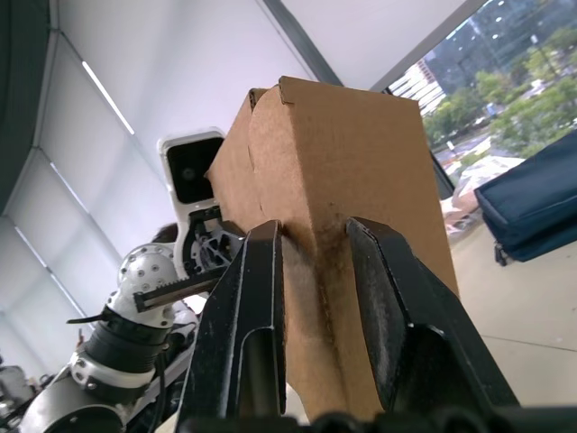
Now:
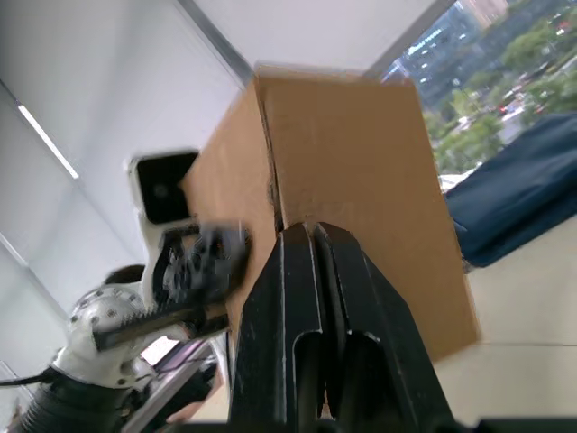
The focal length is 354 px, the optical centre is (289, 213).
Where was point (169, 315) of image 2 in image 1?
[194, 285]
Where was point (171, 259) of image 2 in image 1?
[196, 237]
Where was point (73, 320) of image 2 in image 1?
[123, 271]
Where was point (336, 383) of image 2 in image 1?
on the gripper
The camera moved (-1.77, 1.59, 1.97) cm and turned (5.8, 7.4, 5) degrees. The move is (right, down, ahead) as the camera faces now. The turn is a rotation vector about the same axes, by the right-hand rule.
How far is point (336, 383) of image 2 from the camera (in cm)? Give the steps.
Same point in image 1: it moves with the camera, so can't triangulate
Depth: about 6.4 cm
